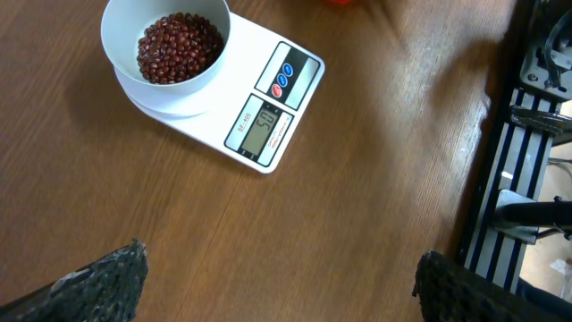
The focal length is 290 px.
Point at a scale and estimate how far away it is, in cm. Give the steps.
Position in the image: (248, 105)
Edge pixels: (187, 135), (245, 19)
Size in the image = sqrt((245 - 187)^2 + (135 - 19)^2) = 130 px
Physical size ≈ 15.3 cm
Depth = focal length * physical size / size in the image = 290 * 15.3 / 130 = 34.1 cm
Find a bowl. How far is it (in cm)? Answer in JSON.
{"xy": [130, 14], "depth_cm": 28.9}
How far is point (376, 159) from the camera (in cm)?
34.3
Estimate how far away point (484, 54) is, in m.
0.374
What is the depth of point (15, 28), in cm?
35.5
